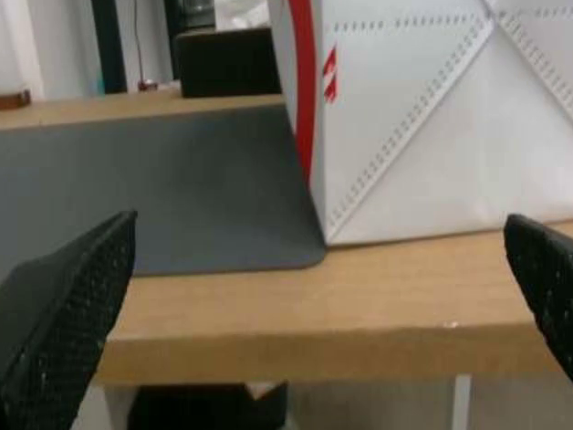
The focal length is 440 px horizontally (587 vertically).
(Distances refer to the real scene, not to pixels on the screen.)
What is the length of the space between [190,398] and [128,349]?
3.645 feet

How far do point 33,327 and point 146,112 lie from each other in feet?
2.15

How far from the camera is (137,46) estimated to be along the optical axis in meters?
1.19

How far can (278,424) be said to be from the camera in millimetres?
1185

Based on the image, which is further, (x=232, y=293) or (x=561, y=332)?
(x=232, y=293)

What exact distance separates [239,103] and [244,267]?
0.45 metres

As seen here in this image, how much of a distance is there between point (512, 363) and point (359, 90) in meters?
0.13

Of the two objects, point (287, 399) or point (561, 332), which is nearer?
point (561, 332)

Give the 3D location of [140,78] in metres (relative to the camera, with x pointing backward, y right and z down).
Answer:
(-1.218, -0.408, -0.284)

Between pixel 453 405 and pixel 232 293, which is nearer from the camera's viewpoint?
pixel 232 293

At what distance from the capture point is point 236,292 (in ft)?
0.80

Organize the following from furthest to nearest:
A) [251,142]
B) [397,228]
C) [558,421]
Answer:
[558,421] > [251,142] > [397,228]

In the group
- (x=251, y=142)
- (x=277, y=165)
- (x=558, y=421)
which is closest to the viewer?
(x=277, y=165)

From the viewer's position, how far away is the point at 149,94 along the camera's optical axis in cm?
85.7

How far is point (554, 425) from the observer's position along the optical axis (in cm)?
117.2

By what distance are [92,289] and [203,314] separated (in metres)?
0.14

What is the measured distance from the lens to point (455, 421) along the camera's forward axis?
36.98 inches

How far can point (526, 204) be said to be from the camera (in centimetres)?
27.3

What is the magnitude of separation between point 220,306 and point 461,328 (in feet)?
0.39

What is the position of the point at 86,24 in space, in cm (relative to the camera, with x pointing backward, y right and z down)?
(-104.7, -48.3, -34.5)

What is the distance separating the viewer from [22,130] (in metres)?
0.66

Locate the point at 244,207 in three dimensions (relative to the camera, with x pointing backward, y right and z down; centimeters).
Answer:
(-33.8, -3.2, -0.4)

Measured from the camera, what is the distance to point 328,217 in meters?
0.26
